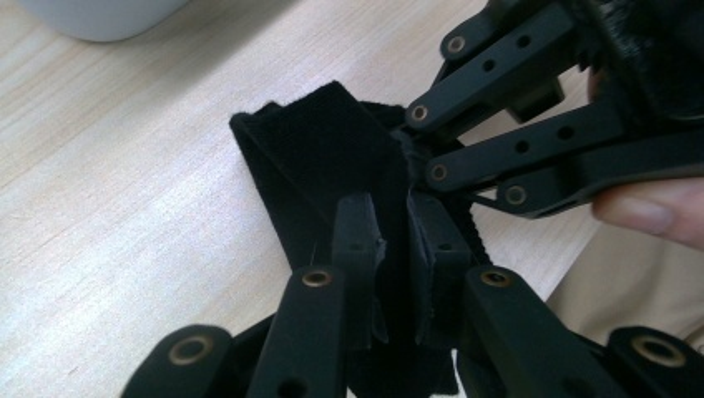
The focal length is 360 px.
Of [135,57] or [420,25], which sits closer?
[135,57]

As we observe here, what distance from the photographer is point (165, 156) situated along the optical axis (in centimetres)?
14.3

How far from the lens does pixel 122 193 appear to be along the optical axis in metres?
0.138

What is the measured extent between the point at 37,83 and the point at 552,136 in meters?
0.180

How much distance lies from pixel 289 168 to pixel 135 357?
99mm

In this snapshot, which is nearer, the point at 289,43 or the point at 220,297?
the point at 220,297

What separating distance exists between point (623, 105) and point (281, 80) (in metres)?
0.124

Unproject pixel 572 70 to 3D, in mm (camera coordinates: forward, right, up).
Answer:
(193, 120, 69)

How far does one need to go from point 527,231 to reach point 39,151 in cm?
20.9

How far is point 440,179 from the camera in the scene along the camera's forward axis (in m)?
0.095

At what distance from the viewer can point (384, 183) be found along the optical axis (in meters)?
0.096

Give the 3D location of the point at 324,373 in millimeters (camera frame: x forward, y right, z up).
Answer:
(48, -3, -24)

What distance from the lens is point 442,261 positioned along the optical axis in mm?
72

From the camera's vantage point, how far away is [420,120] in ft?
0.319

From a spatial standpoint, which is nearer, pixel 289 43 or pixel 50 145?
pixel 50 145

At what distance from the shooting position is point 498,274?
69 millimetres

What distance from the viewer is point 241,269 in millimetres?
143

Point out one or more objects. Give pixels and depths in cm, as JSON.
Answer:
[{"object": "strap", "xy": [322, 150], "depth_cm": 9.5}]
